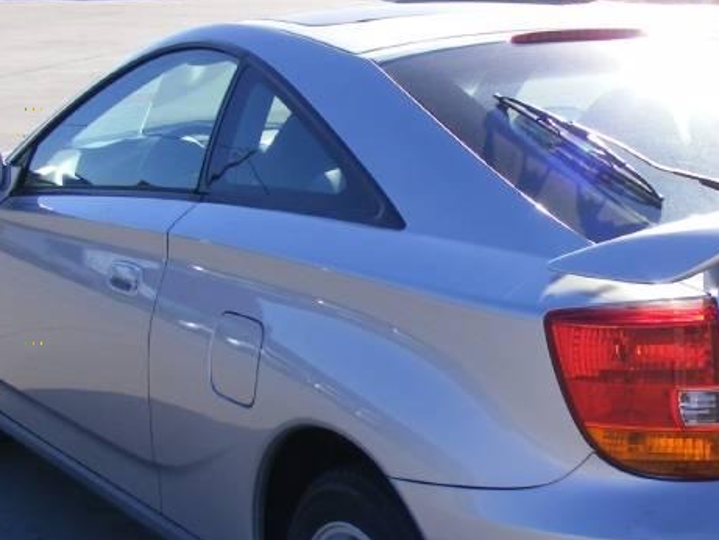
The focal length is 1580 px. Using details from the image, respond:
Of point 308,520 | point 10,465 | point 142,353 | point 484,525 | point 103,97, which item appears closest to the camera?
point 484,525

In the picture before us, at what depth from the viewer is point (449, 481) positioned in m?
2.85

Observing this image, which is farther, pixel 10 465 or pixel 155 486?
pixel 10 465

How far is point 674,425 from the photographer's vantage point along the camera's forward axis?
267 centimetres

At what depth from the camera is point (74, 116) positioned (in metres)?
4.82

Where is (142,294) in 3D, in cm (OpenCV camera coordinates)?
(-53, 6, 399)

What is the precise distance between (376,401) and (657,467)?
0.61m

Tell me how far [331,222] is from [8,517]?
2143 millimetres

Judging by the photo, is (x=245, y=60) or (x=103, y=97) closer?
(x=245, y=60)

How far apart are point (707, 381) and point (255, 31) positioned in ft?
5.91

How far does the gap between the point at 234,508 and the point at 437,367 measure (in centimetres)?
90

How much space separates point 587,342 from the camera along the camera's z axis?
273 cm

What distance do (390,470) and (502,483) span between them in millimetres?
290

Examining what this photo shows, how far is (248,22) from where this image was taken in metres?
4.31

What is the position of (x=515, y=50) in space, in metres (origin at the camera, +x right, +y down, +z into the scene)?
(0.36, -0.51, 3.70)

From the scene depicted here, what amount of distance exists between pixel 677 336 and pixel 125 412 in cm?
186

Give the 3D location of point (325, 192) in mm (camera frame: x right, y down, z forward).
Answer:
(-74, -168, 3524)

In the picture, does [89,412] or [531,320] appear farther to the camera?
[89,412]

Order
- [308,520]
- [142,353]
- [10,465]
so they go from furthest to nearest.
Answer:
[10,465], [142,353], [308,520]

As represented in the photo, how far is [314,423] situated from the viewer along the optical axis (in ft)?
10.6

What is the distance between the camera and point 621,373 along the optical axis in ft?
8.89

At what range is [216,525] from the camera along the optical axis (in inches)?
149

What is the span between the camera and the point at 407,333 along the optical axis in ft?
10.0
